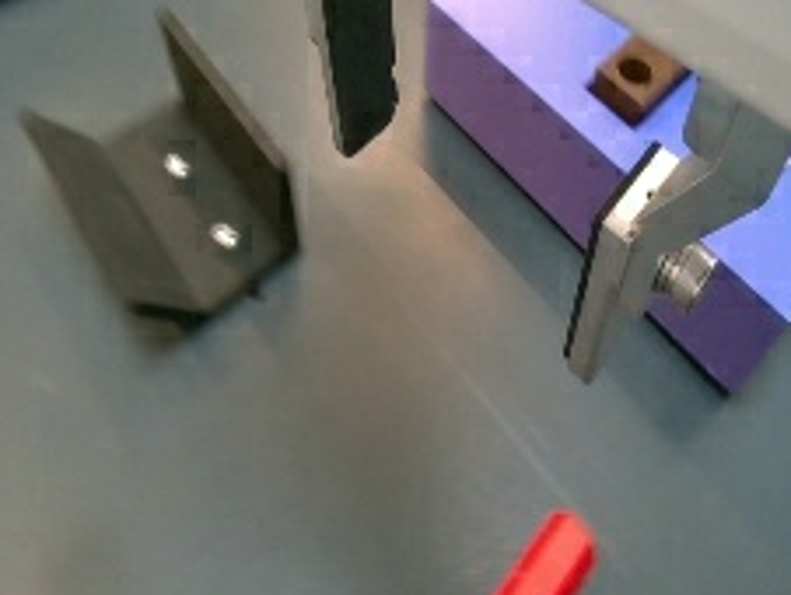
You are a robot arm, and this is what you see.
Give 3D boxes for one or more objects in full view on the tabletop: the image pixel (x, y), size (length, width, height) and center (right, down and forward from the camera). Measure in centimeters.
- black metal bracket: [187, 211]; [11.8, 8.5, 4.8]; [-12.0, -4.0, 29.5] cm

